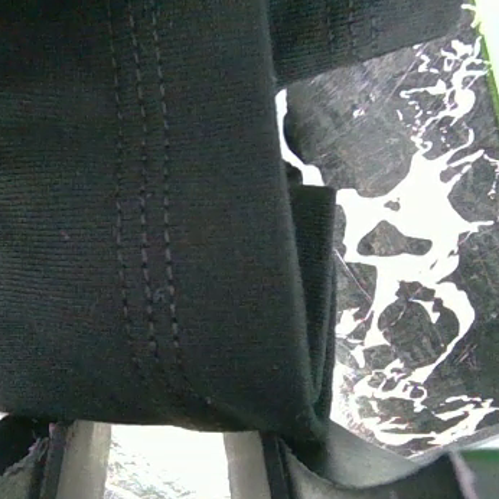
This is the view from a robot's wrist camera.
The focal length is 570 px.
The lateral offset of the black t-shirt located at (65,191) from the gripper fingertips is 13 mm left.
